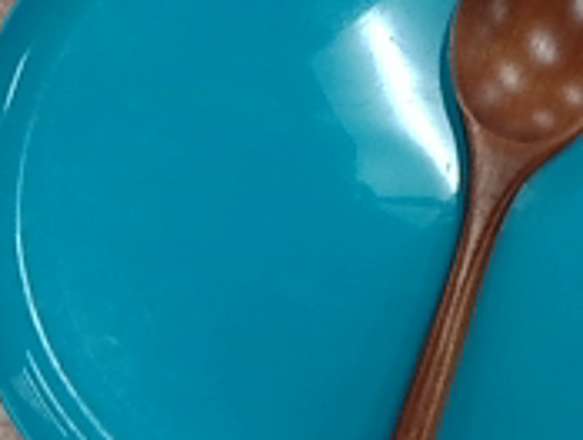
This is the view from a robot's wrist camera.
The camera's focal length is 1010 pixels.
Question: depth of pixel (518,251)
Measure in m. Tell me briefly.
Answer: Depth: 0.23 metres.

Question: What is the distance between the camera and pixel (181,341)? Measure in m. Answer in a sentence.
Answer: The camera is 0.24 metres from pixel (181,341).

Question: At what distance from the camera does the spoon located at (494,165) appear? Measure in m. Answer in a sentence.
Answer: I'd say 0.23 metres.

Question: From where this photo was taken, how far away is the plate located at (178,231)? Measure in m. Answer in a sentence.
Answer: I'd say 0.24 metres.

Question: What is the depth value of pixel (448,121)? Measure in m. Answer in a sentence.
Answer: Its depth is about 0.24 metres.

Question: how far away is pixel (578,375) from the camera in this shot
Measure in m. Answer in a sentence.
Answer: Pixel (578,375) sits about 0.23 metres away.

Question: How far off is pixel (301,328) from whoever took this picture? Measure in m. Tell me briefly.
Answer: Maybe 0.23 metres.

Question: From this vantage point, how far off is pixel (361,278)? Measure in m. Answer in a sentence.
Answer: That's 0.24 metres.

